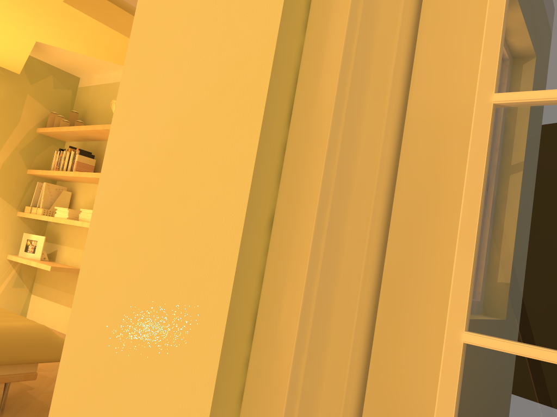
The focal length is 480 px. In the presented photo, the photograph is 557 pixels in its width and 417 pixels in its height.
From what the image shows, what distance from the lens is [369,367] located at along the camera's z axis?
691 mm

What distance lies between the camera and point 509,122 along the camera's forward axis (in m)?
0.66

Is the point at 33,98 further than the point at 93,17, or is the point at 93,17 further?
the point at 33,98

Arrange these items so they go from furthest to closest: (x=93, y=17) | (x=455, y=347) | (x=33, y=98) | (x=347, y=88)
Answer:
(x=33, y=98) > (x=93, y=17) > (x=347, y=88) > (x=455, y=347)

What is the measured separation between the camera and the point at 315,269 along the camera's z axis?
646mm

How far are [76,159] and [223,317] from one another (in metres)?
3.92

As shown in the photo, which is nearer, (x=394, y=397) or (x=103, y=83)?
(x=394, y=397)

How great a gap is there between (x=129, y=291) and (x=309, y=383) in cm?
30

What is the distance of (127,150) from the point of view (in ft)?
2.64

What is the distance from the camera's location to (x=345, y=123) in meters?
0.68

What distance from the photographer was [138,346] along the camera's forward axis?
0.70 m

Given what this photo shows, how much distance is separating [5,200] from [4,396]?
2533 millimetres

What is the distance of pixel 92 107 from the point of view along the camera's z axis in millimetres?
4598

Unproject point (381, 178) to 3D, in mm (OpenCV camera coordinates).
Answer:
(149, -43, 703)

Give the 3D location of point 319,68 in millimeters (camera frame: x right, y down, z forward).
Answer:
(57, -198, 683)

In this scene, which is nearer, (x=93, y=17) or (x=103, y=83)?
(x=93, y=17)

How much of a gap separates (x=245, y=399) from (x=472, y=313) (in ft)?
1.07

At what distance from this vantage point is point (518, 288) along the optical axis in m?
0.62

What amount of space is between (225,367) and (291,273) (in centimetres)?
15

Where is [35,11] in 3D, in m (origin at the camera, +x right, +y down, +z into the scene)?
(-1.46, -1.19, 2.90)

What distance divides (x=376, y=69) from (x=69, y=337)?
25.8 inches

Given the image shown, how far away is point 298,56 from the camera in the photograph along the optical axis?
2.30 feet

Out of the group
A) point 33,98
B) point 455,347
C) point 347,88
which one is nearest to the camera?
point 455,347
